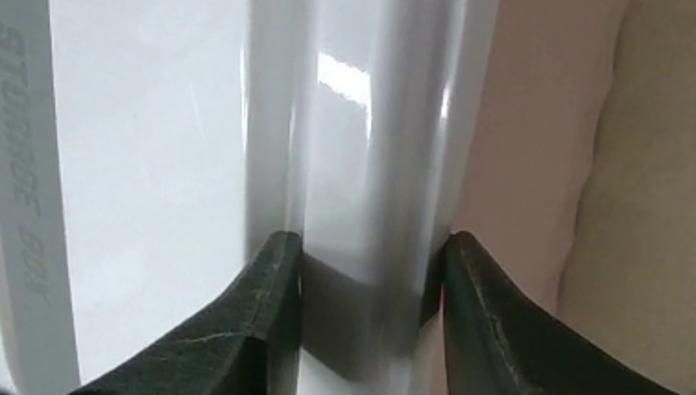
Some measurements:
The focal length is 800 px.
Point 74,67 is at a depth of 16.1 cm.
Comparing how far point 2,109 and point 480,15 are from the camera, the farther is point 2,109.
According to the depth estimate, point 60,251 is 19.0 cm from the camera.
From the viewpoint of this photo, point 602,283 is 27.9 cm away.
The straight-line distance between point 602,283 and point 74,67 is 19.4 cm.
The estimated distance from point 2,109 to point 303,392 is 9.8 cm.
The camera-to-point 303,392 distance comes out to 14.6 cm.
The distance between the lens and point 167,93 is 14.3 cm.
